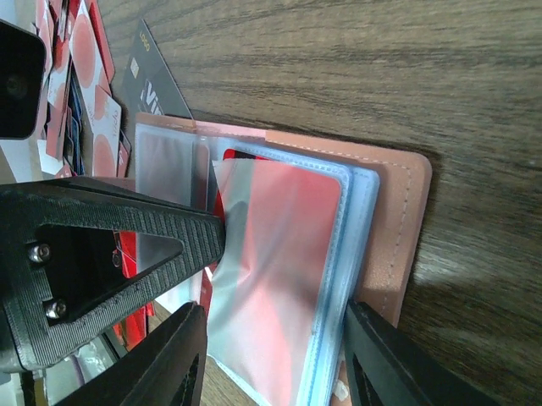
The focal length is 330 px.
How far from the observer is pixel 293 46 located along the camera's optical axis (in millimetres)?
107

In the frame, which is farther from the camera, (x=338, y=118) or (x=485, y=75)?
(x=338, y=118)

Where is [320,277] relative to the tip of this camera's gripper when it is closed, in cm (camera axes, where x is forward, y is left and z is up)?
(0.3, -1.4, 1.2)

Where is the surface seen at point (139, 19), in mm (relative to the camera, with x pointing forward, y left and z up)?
(188, 75, 106)

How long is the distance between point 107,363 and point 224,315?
0.844ft

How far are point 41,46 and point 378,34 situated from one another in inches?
5.35

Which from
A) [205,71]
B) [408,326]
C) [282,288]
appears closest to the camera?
[408,326]

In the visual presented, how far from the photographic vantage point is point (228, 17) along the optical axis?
13.0cm

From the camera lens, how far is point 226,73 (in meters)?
0.13

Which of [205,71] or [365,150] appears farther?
[205,71]

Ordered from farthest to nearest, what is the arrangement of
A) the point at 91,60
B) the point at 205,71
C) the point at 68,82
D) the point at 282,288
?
the point at 68,82 > the point at 91,60 > the point at 205,71 > the point at 282,288

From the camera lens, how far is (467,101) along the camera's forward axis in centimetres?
7.2

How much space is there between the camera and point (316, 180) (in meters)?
0.10

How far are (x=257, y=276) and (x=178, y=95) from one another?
0.10 meters

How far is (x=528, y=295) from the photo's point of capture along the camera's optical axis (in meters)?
0.07

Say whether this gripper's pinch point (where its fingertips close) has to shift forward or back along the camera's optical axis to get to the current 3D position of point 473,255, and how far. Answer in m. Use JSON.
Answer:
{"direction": "back", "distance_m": 0.020}

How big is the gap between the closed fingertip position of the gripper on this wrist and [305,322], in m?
0.01

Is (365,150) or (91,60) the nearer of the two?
(365,150)

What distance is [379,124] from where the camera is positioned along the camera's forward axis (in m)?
0.09

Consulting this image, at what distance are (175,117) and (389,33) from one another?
116 mm

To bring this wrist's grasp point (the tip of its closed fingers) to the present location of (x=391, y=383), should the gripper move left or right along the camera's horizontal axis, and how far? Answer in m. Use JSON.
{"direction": "right", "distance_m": 0.022}

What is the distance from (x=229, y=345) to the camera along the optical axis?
0.13 metres

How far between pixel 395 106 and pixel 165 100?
0.13 meters

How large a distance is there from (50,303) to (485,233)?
0.14m

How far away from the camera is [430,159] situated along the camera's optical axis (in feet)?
0.26

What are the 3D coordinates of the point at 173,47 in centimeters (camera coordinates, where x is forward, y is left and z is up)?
(16.4, 4.8, 7.7)

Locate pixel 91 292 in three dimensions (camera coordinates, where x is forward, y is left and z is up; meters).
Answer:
(0.139, 0.075, -0.038)
